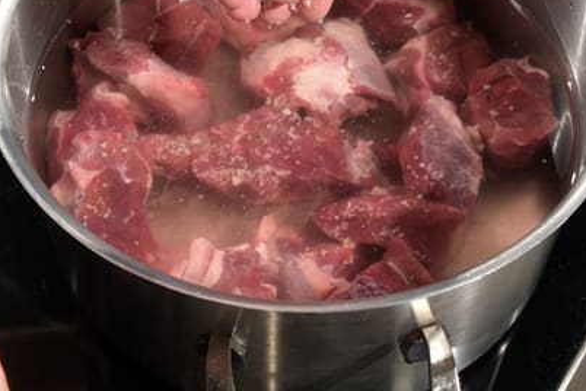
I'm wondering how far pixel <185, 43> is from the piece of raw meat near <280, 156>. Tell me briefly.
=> That's roughly 8.8 centimetres.
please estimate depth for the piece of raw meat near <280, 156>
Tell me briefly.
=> 65.9 centimetres, roughly.
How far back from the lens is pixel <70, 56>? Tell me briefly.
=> I'd estimate 70.1 centimetres.
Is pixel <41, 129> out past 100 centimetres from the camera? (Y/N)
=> N
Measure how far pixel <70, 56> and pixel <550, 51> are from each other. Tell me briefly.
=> Straight line: 22.7 centimetres.
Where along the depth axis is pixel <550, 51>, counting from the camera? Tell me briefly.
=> Somewhere near 71.2 centimetres.
